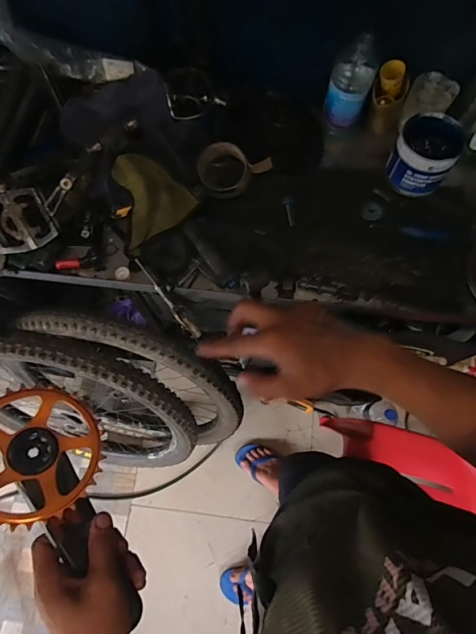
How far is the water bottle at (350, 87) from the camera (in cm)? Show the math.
Opposite edges: (369, 32), (331, 129)
Physical span ~ 17.9 cm
Apparent span = sqrt((369 - 331)**2 + (129 - 32)**2) = 104 px
Focal length ~ 380 px
Distance = focal length * physical span / apparent span = 380 * 17.9 / 104 = 65.4 cm
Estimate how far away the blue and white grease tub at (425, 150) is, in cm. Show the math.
Opposite edges: (445, 114), (404, 196)
Physical span ~ 15.9 cm
Apparent span = sqrt((445 - 404)**2 + (196 - 114)**2) = 92 px
Distance = focal length * physical span / apparent span = 380 * 15.9 / 92 = 65.7 cm
